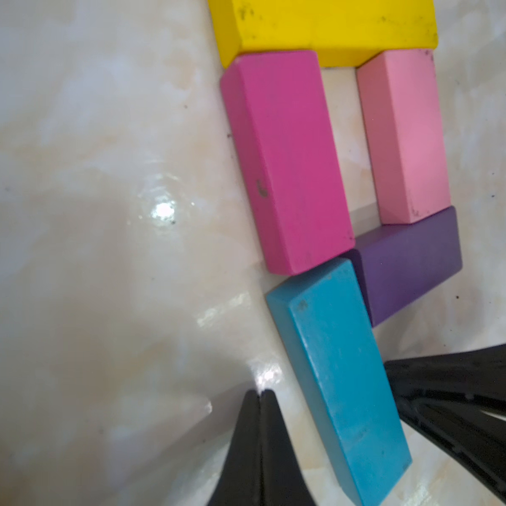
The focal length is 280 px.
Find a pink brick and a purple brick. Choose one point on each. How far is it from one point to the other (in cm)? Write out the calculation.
Pink brick: pixel (404, 135), depth ≈ 10.6 cm
Purple brick: pixel (407, 267), depth ≈ 10.9 cm
Gap across the image ≈ 4.6 cm
Depth gap = 10.9 - 10.6 = 0.3 cm
Distance = sqrt(gap across the image^2 + depth gap^2) = sqrt(4.6^2 + 0.3^2) = 4.6 cm
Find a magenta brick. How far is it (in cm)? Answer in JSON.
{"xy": [287, 162], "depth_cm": 8.3}
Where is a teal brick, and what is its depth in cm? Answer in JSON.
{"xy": [340, 376], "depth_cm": 9.3}
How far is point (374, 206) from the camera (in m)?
0.121
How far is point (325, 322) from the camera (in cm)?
9.0
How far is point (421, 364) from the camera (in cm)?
11.0
